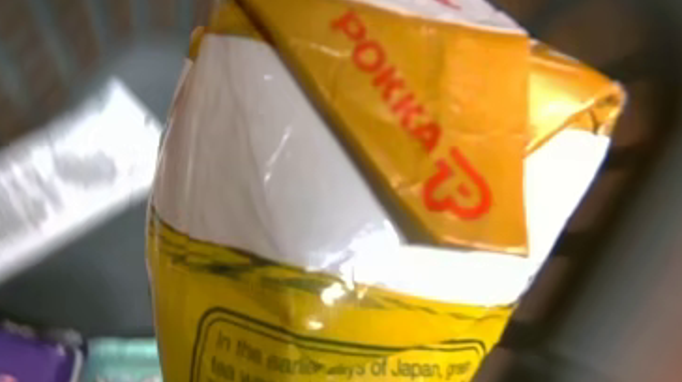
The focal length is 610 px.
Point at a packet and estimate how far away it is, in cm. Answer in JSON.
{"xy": [385, 150], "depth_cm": 5.4}
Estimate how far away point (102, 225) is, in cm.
40.6
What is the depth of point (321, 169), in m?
0.055
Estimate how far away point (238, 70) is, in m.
0.059
